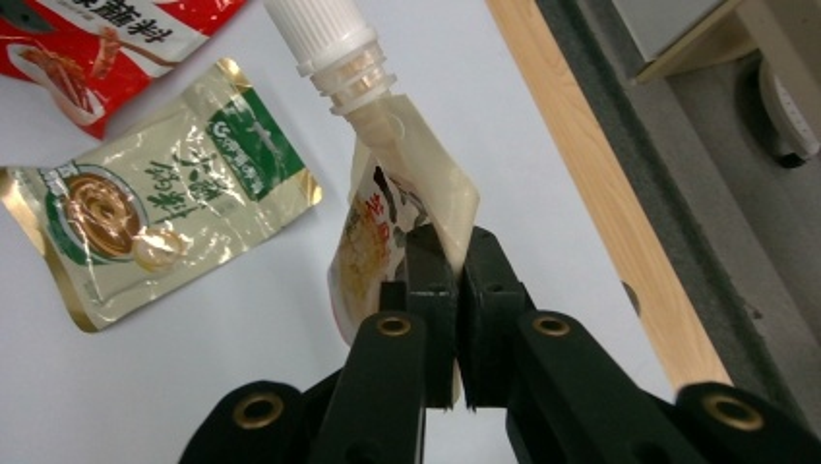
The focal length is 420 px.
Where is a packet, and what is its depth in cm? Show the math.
Location: (163, 203)
Edge pixels: (128, 133), (204, 272)
Size in pixels = √((204 - 128)² + (272 - 133)²) = 158 px
Actual size ≈ 11.2 cm
Distance = focal length × actual size / size in pixels = 420 × 11.2 / 158 = 29.8 cm
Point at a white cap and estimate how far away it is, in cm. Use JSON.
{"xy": [324, 28], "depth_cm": 7.9}
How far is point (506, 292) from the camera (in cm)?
7.7
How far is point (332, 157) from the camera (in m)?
0.35
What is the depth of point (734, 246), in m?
1.30
